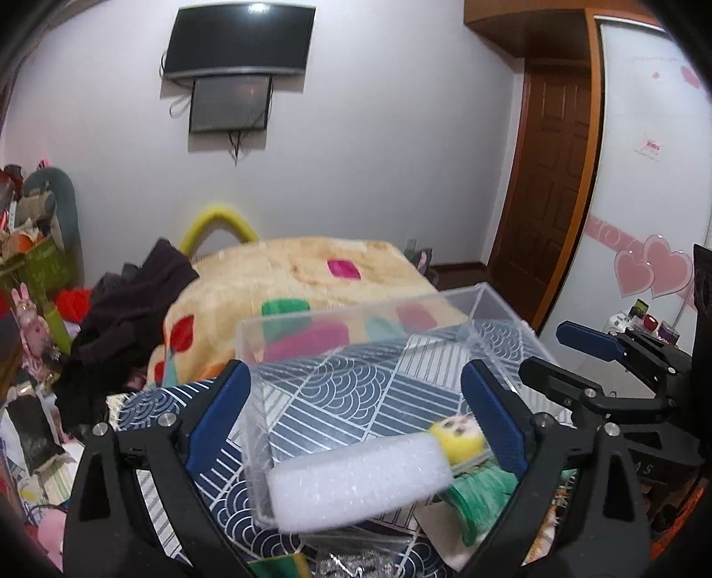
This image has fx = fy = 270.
Say how far the surface at (259, 72) is from the surface at (456, 286). Measure in centimetres. Digits only. Answer: 191.4
Depth of the surface at (255, 260) from the viewer? Measure in centimetres. Digits only. Answer: 68.7
Can you estimate how far the surface at (534, 321) is from the surface at (246, 231)? Measure in centimetres. Digits only. Answer: 163.6
how far away is the surface at (259, 72) from the camera in this shot
Measure in centimetres. Digits only. Answer: 94.6
The surface at (319, 276) and the surface at (456, 286): which of them is farther from the lens? Answer: surface at (456, 286)
How far back from the lens is the surface at (246, 231)? Measure in centimetres. Digits only. Answer: 138.0
Depth of the surface at (534, 321) from the viewer? Measure in centimetres. Digits only. Answer: 123.9
